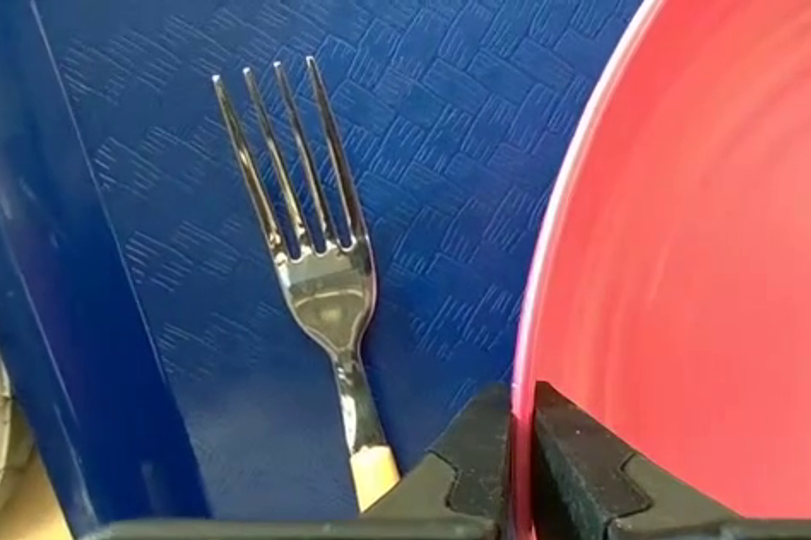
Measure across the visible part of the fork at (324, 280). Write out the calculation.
Actual size ≈ 2.3 cm
Opposite edges: (283, 294), (373, 265)
Size in the image = √((373 − 283)² + (294 − 265)²) = 95 px
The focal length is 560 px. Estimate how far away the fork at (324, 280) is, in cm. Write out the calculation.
Depth = focal length × actual size ÷ size in the image = 560 × 2.3 ÷ 95 = 13.6 cm
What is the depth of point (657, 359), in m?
0.121
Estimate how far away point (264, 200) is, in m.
0.136
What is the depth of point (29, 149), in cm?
12.1
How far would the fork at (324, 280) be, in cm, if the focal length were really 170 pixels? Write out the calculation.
Depth = focal length × actual size ÷ size in the image = 170 × 2.3 ÷ 95 = 4.1 cm
